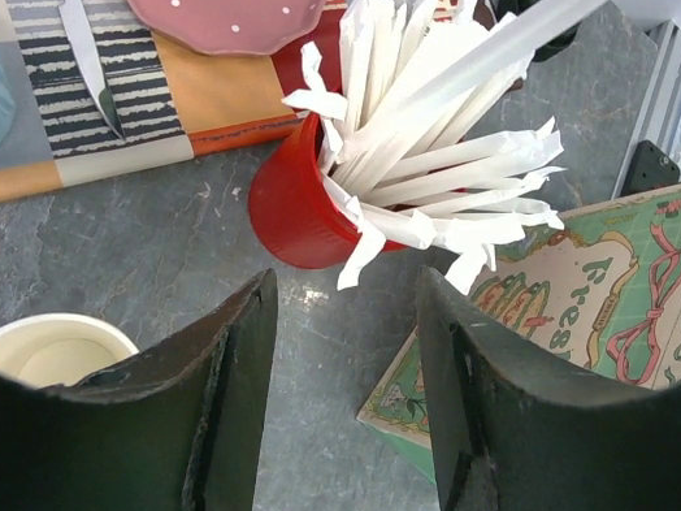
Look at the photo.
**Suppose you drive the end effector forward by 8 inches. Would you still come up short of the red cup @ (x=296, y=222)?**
no

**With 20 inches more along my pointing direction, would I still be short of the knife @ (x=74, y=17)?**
no

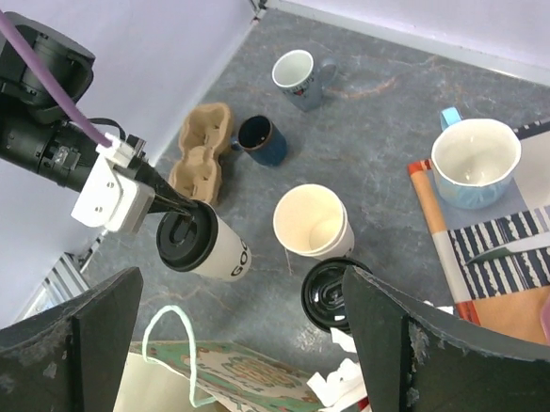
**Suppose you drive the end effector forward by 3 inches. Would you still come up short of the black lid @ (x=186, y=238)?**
yes

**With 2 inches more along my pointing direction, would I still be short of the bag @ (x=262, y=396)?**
no

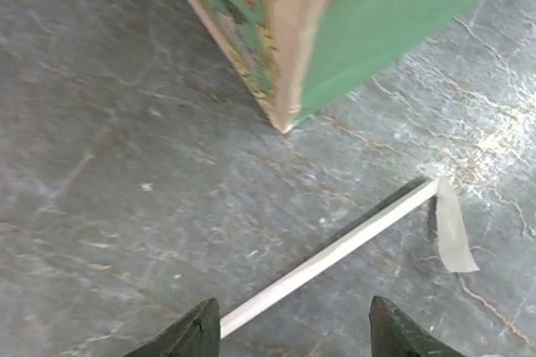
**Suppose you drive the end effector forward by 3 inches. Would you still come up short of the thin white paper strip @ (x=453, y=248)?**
no

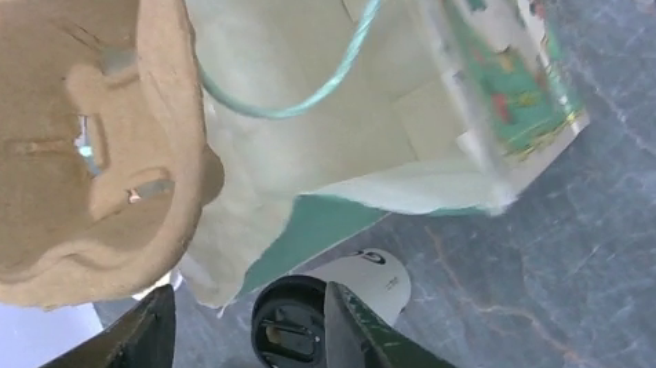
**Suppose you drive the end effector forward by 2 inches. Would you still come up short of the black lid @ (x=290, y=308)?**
yes

